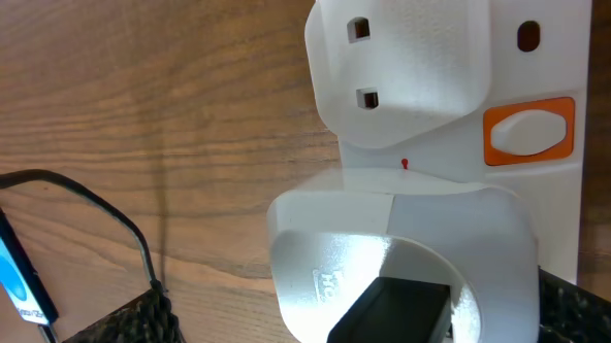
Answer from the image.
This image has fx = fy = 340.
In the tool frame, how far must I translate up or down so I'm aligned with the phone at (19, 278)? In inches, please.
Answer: The up/down move of the end effector in its own frame that lines it up with the phone at (19, 278) is 5.7 inches down.
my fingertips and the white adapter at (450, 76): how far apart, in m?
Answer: Looks like 0.070 metres.
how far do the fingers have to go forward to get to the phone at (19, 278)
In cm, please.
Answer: Approximately 17.8 centimetres.
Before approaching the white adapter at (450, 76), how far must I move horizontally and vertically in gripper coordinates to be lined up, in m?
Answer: It's 0.031 metres to the right and 0.061 metres up.
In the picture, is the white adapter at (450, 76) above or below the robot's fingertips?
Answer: The white adapter at (450, 76) appears above the robot's fingertips in the picture.
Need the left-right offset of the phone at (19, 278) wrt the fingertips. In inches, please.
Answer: It comes to 11.7 inches to the left.
